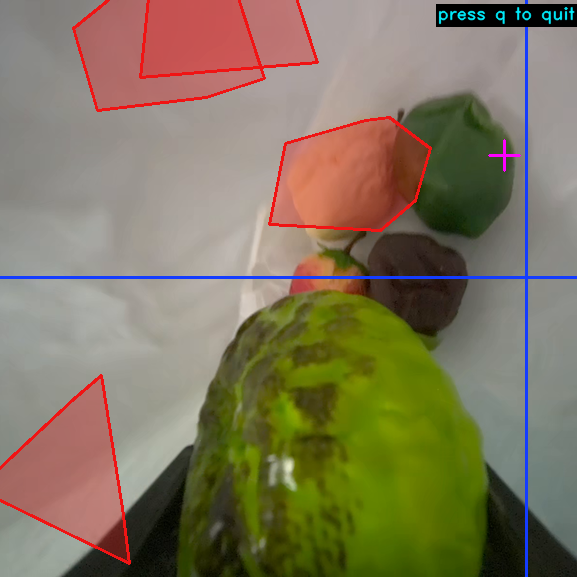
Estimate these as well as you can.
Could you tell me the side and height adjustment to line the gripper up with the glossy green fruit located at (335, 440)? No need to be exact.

Right by 0 cm / up by 3 cm.

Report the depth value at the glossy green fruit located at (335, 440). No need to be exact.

6 cm.

